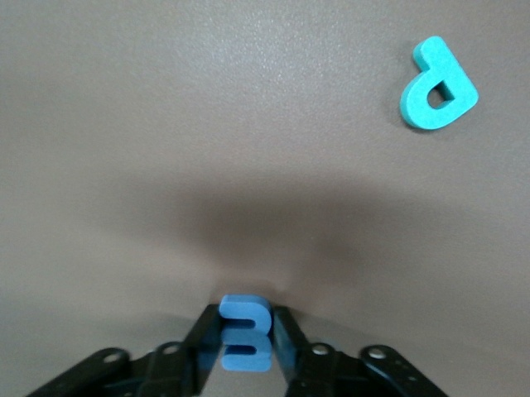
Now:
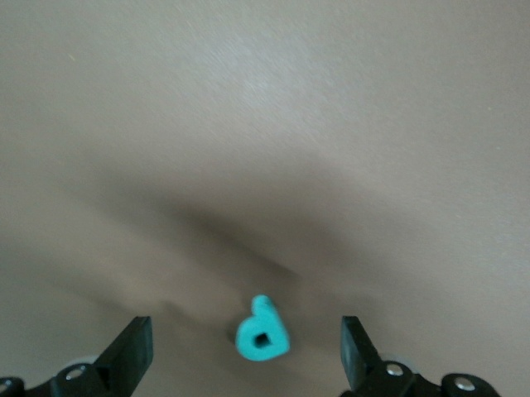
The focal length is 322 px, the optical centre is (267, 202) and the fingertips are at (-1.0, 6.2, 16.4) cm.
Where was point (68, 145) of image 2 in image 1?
out of view
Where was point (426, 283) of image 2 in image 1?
out of view
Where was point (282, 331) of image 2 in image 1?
[465, 76]
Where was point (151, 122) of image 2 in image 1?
out of view
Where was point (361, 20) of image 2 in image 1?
out of view
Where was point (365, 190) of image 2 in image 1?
out of view
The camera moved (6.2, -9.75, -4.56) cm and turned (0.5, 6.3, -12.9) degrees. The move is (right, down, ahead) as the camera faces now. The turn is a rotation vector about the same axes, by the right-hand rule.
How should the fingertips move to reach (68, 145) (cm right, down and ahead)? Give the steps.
Match in image 1: out of view, so can't triangulate
Estimated depth ~ 15.7 cm
Right of the camera = (x - centre x) * depth / focal length = (68 - 267) * 15.7 / 322 = -9.7 cm
Down from the camera = (y - centre y) * depth / focal length = (145 - 202) * 15.7 / 322 = -2.8 cm
Offset = (right, down, depth) - fingertips = (-9.7, -2.8, 15.7) - (-1.0, 6.2, 16.4) = (-8.7, -9.0, -0.7) cm
Would the fingertips close on that exact spot? no
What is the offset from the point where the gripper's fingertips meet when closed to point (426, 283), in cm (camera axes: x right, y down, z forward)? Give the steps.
Match in image 1: out of view, so can't triangulate
Estimated depth ~ 17.0 cm
Right of the camera = (x - centre x) * depth / focal length = (426 - 267) * 17.0 / 322 = 8.4 cm
Down from the camera = (y - centre y) * depth / focal length = (283 - 202) * 17.0 / 322 = 4.3 cm
Offset = (right, down, depth) - fingertips = (8.4, 4.3, 17.0) - (-1.0, 6.2, 16.4) = (9.4, -1.9, 0.6) cm
Would the fingertips close on that exact spot? no
